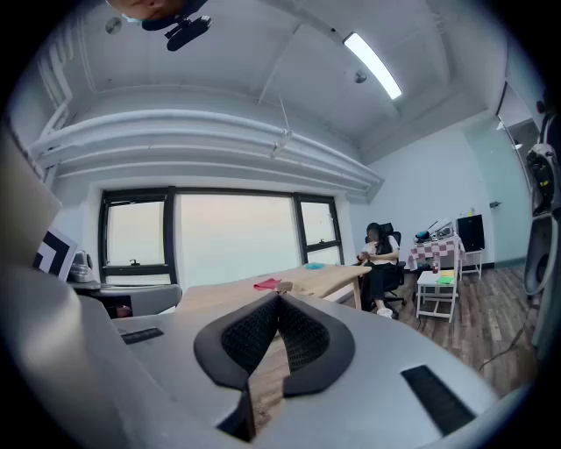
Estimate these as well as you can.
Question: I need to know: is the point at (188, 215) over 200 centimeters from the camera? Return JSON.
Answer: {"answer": false}

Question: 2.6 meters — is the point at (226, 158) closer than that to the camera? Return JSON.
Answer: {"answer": true}

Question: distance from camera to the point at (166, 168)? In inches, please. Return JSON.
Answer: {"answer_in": 38.0}

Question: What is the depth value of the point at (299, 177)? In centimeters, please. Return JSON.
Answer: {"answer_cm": 171.9}

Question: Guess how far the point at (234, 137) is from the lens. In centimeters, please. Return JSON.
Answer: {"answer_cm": 100.1}

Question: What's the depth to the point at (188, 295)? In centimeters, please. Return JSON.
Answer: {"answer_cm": 73.2}

